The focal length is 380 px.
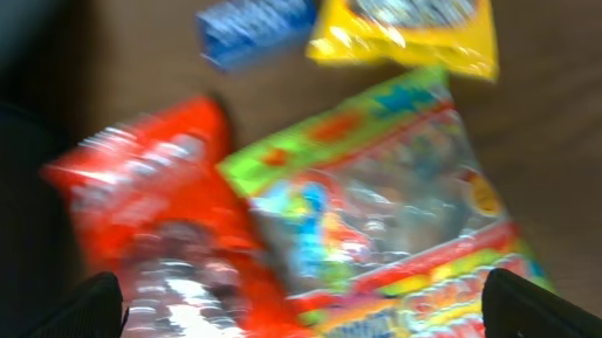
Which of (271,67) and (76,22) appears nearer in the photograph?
(271,67)

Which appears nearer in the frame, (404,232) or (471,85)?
(404,232)

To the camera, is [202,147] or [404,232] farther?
[202,147]

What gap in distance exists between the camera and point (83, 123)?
0.27 meters

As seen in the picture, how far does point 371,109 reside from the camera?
0.751 ft

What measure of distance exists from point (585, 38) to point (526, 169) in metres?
0.09

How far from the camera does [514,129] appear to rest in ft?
0.75

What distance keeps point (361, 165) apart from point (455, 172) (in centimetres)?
5.2

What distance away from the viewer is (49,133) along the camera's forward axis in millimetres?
249

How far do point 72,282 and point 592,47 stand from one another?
36.5 cm

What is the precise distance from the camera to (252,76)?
0.856ft

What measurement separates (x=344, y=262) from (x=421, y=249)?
42 mm

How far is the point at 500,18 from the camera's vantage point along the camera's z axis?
0.802 feet

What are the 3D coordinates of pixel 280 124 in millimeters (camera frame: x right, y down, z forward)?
(-14, -29, 251)

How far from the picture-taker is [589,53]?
0.23 metres

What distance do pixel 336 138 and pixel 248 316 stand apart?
111 mm

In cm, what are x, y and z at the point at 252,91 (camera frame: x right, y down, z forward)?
(-3.3, -5.3, 25.9)

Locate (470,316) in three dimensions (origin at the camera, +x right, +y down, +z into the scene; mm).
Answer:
(87, 76, 197)

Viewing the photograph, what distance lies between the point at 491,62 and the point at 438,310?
0.15m

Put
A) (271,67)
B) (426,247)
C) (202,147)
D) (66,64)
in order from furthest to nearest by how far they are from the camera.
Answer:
1. (66,64)
2. (271,67)
3. (202,147)
4. (426,247)

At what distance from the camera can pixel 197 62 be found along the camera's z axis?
0.27m

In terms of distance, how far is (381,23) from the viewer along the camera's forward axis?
231 mm

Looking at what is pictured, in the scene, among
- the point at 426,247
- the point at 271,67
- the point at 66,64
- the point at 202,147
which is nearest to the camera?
the point at 426,247
